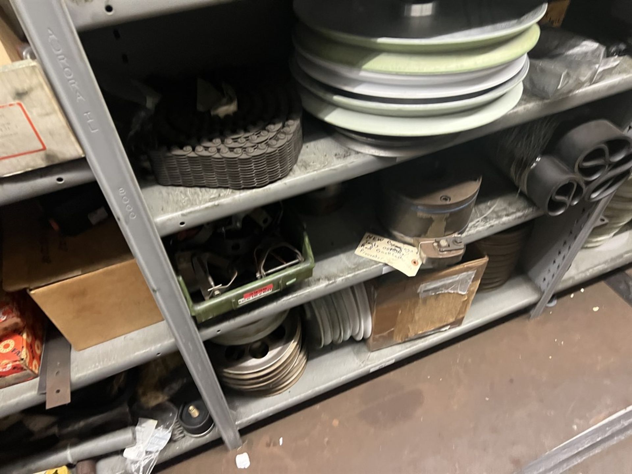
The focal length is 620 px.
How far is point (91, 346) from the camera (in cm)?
109.2
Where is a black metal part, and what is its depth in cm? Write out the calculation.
Location: (228, 139)
Edge pixels: (148, 155), (300, 124)
Span in pixels = sqrt((300 - 148)^2 + (155 - 124)^2) = 155 px
Physical span ≈ 23.2 cm
Depth = focal length * physical span / span in pixels = 620 * 23.2 / 155 = 92.8 cm
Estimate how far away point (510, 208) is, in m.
1.305
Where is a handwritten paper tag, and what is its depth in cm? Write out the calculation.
Location: (390, 253)
Edge pixels: (360, 241), (419, 264)
Span in pixels = sqrt((419 - 360)^2 + (264 - 241)^2) = 63 px
Physical span ≈ 12.4 cm
Depth = focal length * physical span / span in pixels = 620 * 12.4 / 63 = 122.0 cm
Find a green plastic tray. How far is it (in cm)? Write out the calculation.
Location: (252, 288)
Edge pixels: (191, 313), (313, 263)
Span in pixels = sqrt((313 - 191)^2 + (313 - 263)^2) = 132 px
Physical span ≈ 22.7 cm
Depth = focal length * physical span / span in pixels = 620 * 22.7 / 132 = 106.6 cm
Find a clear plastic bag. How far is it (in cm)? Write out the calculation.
Location: (565, 64)
Edge pixels: (524, 79), (617, 57)
Span in pixels = sqrt((617 - 524)^2 + (79 - 57)^2) = 96 px
Physical span ≈ 16.8 cm
Depth = focal length * physical span / span in pixels = 620 * 16.8 / 96 = 108.5 cm
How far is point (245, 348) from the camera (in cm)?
133.8
